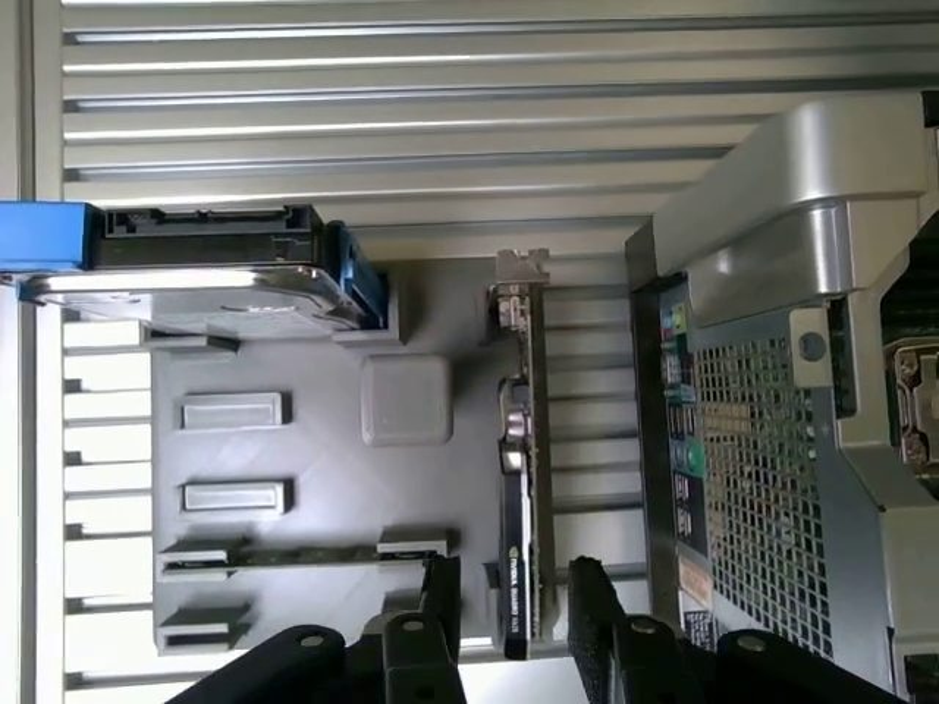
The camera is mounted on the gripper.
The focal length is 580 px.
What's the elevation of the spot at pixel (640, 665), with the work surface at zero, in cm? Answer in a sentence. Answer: It's 24.1 centimeters up.
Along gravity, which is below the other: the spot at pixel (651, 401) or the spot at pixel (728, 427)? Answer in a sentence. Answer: It's the spot at pixel (651, 401).
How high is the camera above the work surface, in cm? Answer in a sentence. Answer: It's 32.8 centimeters up.
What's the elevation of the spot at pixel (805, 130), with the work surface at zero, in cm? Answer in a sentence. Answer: It's 16.7 centimeters up.
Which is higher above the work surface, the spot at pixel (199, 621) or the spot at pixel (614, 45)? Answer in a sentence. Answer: It's the spot at pixel (199, 621).
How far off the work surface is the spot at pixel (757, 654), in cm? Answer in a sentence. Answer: Its height is 23.5 centimeters.
